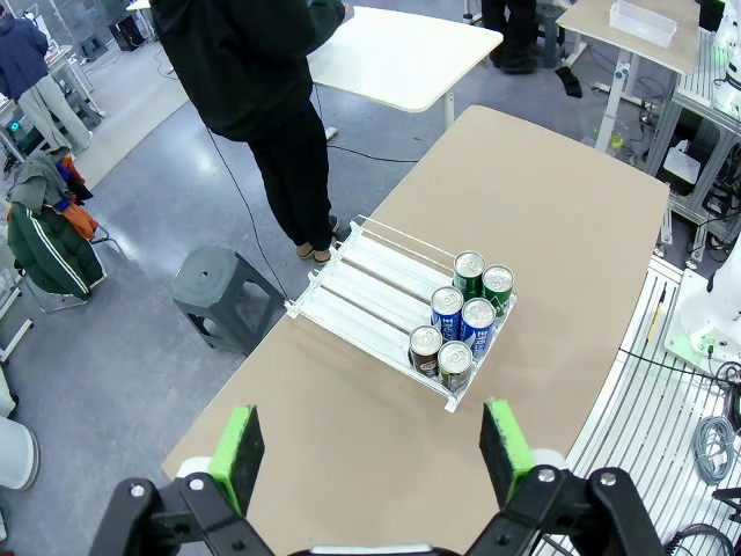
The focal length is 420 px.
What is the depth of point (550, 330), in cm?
72.9
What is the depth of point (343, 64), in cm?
131.5
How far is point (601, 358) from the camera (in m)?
0.685
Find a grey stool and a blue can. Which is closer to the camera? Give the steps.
Grey stool: pixel (210, 283), depth ~ 149.1 cm
Blue can: pixel (477, 315), depth ~ 61.7 cm
Comparison: 61.7 < 149.1
Closer to the camera: blue can
